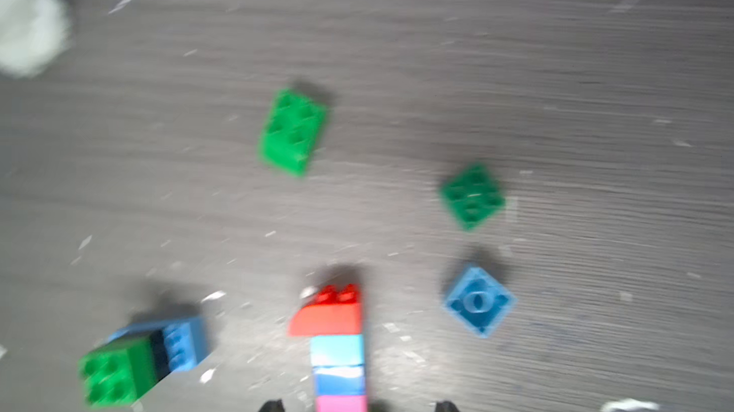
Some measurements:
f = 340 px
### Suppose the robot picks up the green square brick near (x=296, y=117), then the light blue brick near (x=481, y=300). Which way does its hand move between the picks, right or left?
right

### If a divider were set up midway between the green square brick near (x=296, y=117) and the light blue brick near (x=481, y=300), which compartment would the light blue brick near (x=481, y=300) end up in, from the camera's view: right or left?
right

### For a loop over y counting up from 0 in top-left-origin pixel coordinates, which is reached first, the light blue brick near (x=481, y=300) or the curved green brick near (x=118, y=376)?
the light blue brick

